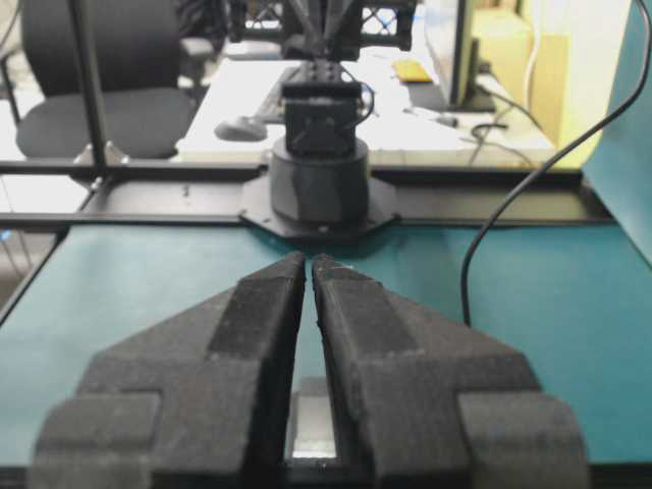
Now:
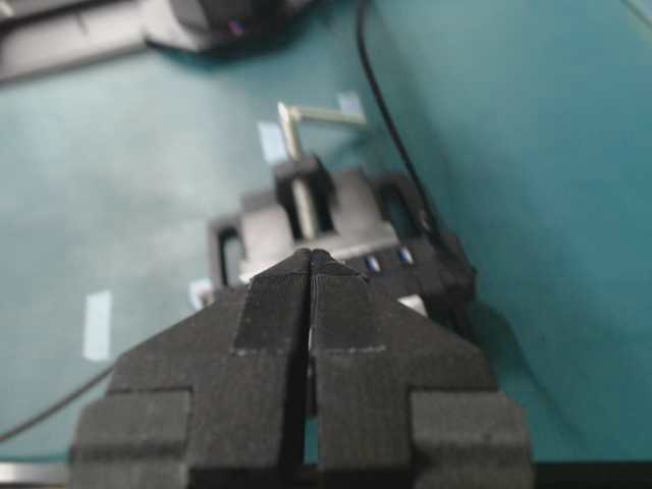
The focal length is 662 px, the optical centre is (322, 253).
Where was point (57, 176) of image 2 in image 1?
[132, 311]
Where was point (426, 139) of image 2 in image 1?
hidden
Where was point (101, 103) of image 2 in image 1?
[187, 260]
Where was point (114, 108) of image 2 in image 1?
[197, 267]
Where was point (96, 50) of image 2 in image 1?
[194, 215]
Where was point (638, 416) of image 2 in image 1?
out of view
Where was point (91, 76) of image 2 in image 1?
[183, 236]
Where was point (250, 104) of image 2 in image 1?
hidden
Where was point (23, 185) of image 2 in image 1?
[100, 311]
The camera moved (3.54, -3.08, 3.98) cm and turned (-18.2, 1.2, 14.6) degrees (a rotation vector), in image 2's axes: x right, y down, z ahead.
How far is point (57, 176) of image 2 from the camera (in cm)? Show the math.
Match in image 1: (132, 311)
Lens distortion: small
Corrected for the turn = (132, 311) rotated by (18.2, -1.2, -14.6) degrees = (109, 149)
Shift in x = 109 - 57 = 52 px
Pixels from centre = 109 - 322 = -213 px
Depth = (focal length · move right - pixels from centre · move ahead) / shift = (662 · 3.54 - (-213) · 3.98) / 52 = (2343.48 - (-847.74)) / 52 = 3191.22 / 52 = 61.4 cm
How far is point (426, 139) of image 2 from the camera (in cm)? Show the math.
Match in image 1: hidden, so can't triangulate
Estimated depth ≈ 56.0 cm
